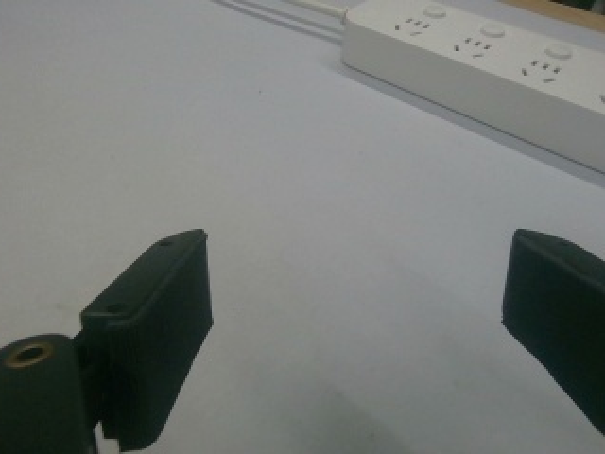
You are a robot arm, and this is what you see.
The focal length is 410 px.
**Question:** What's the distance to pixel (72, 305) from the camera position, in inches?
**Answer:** Estimated at 6.3 in.

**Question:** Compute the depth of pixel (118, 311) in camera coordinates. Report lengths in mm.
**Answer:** It's roughly 66 mm from the lens.

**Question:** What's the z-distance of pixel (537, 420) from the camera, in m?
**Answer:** About 0.134 m from the camera.

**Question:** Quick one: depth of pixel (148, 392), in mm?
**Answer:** Depth: 67 mm.

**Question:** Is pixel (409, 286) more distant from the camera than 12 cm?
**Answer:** yes

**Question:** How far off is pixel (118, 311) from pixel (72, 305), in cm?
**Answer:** approx 11.3 cm

